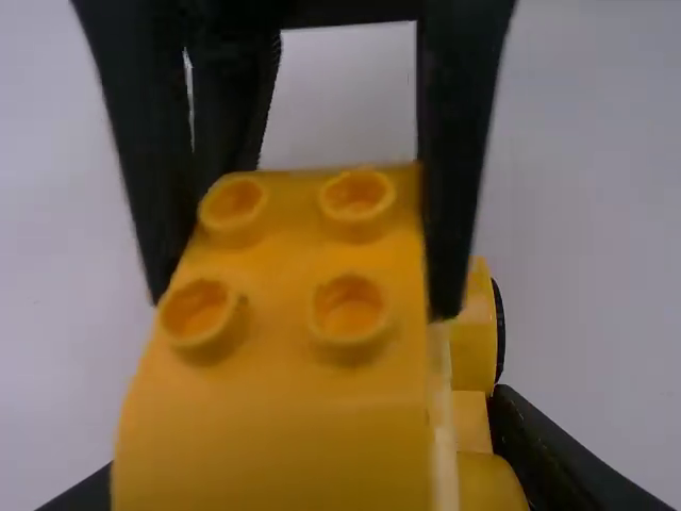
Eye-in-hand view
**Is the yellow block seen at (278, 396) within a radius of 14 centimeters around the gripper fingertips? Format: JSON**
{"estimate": true}

